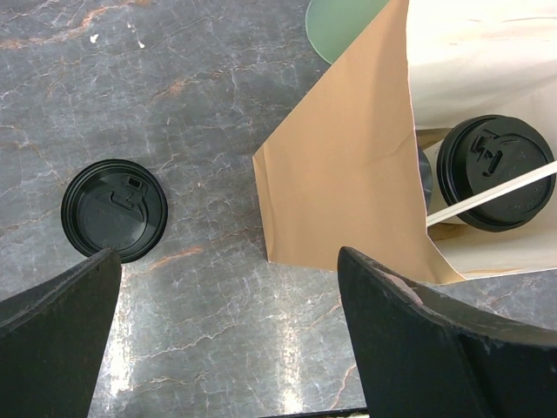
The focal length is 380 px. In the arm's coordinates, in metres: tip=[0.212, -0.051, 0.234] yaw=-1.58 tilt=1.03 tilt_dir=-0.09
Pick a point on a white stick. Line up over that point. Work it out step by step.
White stick: pixel (442, 212)
Spot straight below the gripper: (195, 261)
Error right in the picture ≈ 0.144 m
Error up in the picture ≈ 0.028 m
Picture right, in the arm's axes = (cos(yaw), sin(yaw)) = (cos(-1.58), sin(-1.58)) = (-0.009, -1.000)
Picture up, in the arm's axes = (-sin(yaw), cos(yaw)) = (1.000, -0.009)
Move = error right · picture right + error up · picture up = 0.144 · (-0.009, -1.000) + 0.028 · (1.000, -0.009) = (0.027, -0.144) m
Target = tip + move = (0.212, -0.051) + (0.027, -0.144) = (0.239, -0.195) m
Distance to move = √(0.027² + (-0.144)²) = 0.147 m
Lined up before moving (within 0.02 m)? 0.147 ≥ 0.02, so no
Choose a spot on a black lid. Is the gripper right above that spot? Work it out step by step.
Black lid: pixel (114, 204)
Spot straight below the gripper: (195, 261)
Error right in the picture ≈ -0.076 m
Error up in the picture ≈ 0.051 m
Picture right, in the arm's axes = (cos(yaw), sin(yaw)) = (cos(-1.58), sin(-1.58)) = (-0.009, -1.000)
Picture up, in the arm's axes = (-sin(yaw), cos(yaw)) = (1.000, -0.009)
Move = error right · picture right + error up · picture up = -0.076 · (-0.009, -1.000) + 0.051 · (1.000, -0.009) = (0.052, 0.076) m
Target = tip + move = (0.212, -0.051) + (0.052, 0.076) = (0.264, 0.025) m
Distance to move = √(0.052² + 0.076²) = 0.092 m
Lined up (within 0.02 m)? 0.092 ≥ 0.02, so no
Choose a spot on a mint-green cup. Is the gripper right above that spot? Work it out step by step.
Mint-green cup: pixel (338, 17)
Spot straight below the gripper: (195, 261)
Error right in the picture ≈ 0.133 m
Error up in the picture ≈ 0.236 m
Picture right, in the arm's axes = (cos(yaw), sin(yaw)) = (cos(-1.58), sin(-1.58)) = (-0.009, -1.000)
Picture up, in the arm's axes = (-sin(yaw), cos(yaw)) = (1.000, -0.009)
Move = error right · picture right + error up · picture up = 0.133 · (-0.009, -1.000) + 0.236 · (1.000, -0.009) = (0.235, -0.135) m
Target = tip + move = (0.212, -0.051) + (0.235, -0.135) = (0.447, -0.186) m
Distance to move = √(0.235² + (-0.135)²) = 0.271 m
Lined up (within 0.02 m)? 0.271 ≥ 0.02, so no
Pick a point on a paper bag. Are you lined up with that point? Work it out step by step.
Paper bag: pixel (335, 160)
Spot straight below the gripper: (195, 261)
Error right in the picture ≈ 0.064 m
Error up in the picture ≈ 0.053 m
Picture right, in the arm's axes = (cos(yaw), sin(yaw)) = (cos(-1.58), sin(-1.58)) = (-0.009, -1.000)
Picture up, in the arm's axes = (-sin(yaw), cos(yaw)) = (1.000, -0.009)
Move = error right · picture right + error up · picture up = 0.064 · (-0.009, -1.000) + 0.053 · (1.000, -0.009) = (0.052, -0.064) m
Target = tip + move = (0.212, -0.051) + (0.052, -0.064) = (0.264, -0.115) m
Distance to move = √(0.052² + (-0.064)²) = 0.082 m
Lined up (within 0.02 m)? 0.082 ≥ 0.02, so no
